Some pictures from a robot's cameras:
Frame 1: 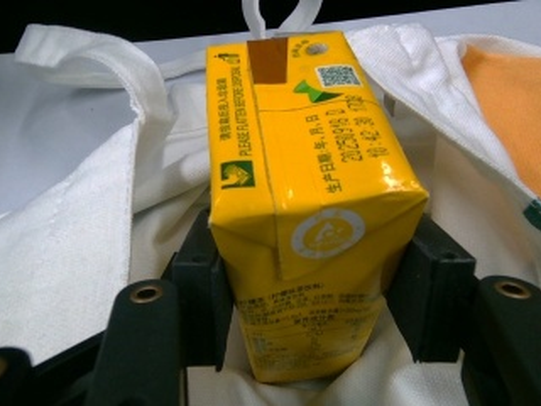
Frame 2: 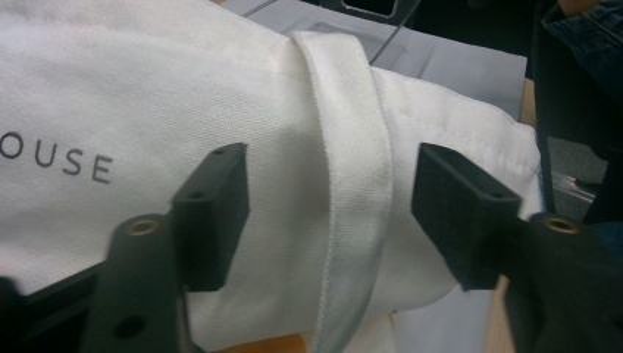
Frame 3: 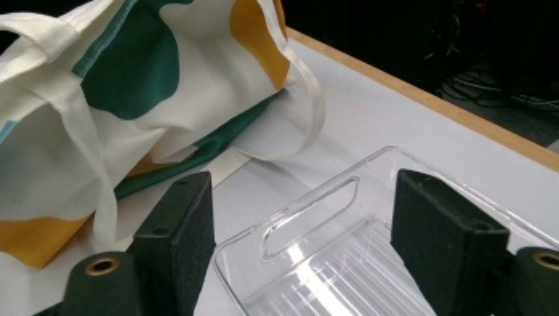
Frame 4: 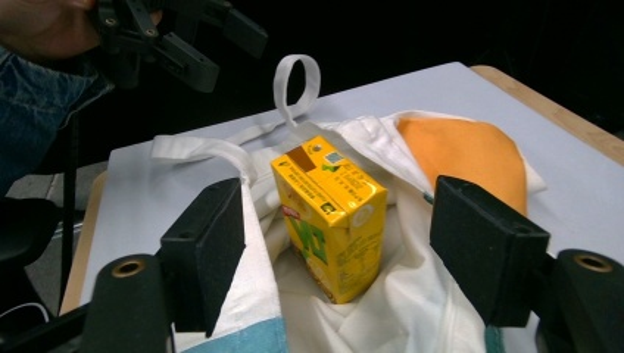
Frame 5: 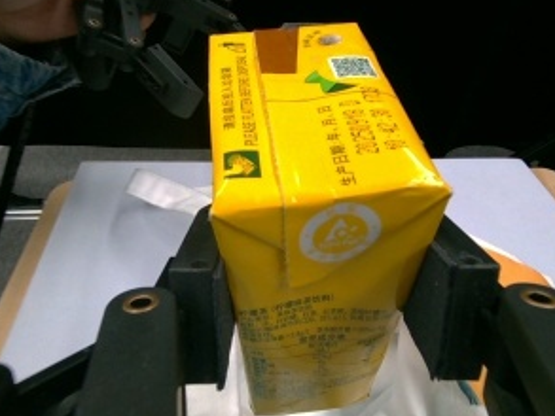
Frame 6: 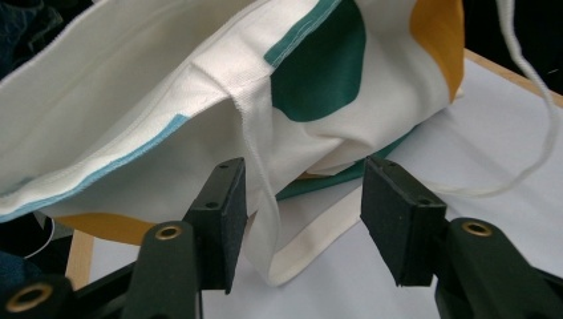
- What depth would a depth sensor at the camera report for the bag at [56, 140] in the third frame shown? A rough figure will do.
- 10 in
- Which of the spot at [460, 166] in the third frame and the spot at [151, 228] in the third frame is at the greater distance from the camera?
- The spot at [460, 166] in the third frame
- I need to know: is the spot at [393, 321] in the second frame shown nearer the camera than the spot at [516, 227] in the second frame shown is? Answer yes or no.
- No
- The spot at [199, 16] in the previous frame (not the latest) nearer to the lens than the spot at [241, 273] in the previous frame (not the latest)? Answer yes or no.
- No
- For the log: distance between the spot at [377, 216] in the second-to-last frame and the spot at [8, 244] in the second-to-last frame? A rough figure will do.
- 54 in
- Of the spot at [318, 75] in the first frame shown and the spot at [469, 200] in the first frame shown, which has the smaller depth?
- The spot at [318, 75] in the first frame shown
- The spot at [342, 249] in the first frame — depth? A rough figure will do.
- 3 in
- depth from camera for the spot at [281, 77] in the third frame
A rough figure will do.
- 16 in
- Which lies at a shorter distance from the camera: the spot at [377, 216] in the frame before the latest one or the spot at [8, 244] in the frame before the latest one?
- The spot at [377, 216] in the frame before the latest one
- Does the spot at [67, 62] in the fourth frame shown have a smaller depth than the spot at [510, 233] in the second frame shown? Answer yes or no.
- No
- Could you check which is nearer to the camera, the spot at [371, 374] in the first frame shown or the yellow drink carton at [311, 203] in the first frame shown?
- The yellow drink carton at [311, 203] in the first frame shown
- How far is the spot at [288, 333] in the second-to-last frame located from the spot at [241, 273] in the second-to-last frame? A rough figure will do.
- 1 in
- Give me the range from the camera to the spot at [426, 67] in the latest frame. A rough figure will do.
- 10 in
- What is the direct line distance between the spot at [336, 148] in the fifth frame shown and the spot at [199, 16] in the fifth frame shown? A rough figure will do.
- 11 in
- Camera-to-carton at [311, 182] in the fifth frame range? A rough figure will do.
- 3 in
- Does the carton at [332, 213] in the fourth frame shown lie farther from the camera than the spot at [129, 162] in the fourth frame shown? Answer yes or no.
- No
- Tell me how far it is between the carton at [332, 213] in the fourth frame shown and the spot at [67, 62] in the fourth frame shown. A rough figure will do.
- 12 in
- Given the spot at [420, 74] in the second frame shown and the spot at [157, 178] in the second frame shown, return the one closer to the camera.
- The spot at [157, 178] in the second frame shown
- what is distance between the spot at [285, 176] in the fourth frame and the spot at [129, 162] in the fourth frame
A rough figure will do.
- 11 in
